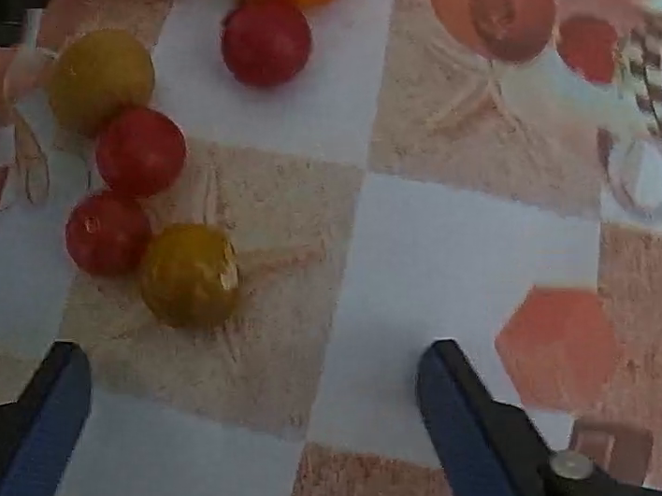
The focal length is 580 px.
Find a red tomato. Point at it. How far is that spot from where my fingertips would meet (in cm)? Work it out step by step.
Where the fingertips would meet: pixel (256, 362), depth ≈ 12.9 cm
Red tomato: pixel (138, 150), depth ≈ 12.9 cm
Ahead = object depth − fingertip depth = 12.9 − 12.9 = 0.0 cm
Right of the fingertips ≈ -2.7 cm
Down from the fingertips ≈ -4.9 cm
Distance = √(ahead² + right² + down²) = √(0.0² + (-2.7)² + (-4.9)²) = 5.6 cm
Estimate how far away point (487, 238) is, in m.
0.13
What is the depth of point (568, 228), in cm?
13.0
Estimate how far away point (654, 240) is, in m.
0.13
